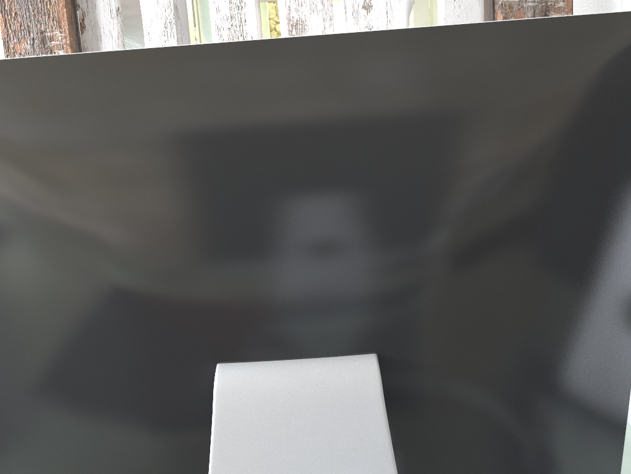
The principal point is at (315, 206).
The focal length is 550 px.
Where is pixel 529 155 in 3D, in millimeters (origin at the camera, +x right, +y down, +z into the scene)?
(128, -31, 327)

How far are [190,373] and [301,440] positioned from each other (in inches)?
3.4

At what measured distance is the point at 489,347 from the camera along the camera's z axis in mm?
363

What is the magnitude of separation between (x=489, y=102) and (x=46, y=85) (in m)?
0.26

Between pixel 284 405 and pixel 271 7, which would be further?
pixel 271 7

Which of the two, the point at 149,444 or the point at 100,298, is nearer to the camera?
the point at 100,298

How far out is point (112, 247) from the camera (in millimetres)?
339

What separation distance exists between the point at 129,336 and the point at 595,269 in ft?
1.01

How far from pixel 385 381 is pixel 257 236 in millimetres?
131

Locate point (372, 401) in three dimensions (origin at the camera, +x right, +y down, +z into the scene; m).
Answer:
(0.04, 0.12, 0.34)

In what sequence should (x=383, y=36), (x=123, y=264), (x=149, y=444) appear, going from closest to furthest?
1. (x=383, y=36)
2. (x=123, y=264)
3. (x=149, y=444)

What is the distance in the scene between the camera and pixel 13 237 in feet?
1.13

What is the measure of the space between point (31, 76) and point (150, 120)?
76mm

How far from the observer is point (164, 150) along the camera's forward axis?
1.08 ft

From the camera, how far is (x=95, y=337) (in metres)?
0.36

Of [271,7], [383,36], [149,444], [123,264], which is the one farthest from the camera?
[271,7]

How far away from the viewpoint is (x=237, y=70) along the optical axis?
0.32m

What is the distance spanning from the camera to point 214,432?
0.34 meters

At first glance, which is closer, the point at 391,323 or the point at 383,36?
the point at 383,36

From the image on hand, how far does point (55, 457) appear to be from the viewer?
0.40 metres

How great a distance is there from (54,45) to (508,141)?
139cm

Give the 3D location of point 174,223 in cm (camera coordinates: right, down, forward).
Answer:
(-9, 1, 34)

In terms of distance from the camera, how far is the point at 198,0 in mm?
2347
